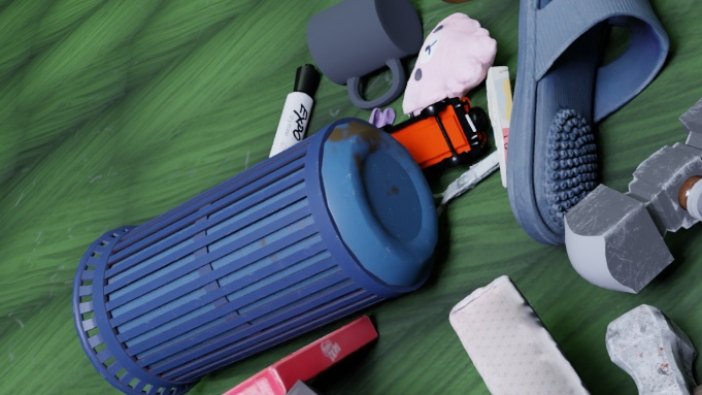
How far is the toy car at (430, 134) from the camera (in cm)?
72.9
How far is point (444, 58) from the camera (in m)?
0.73
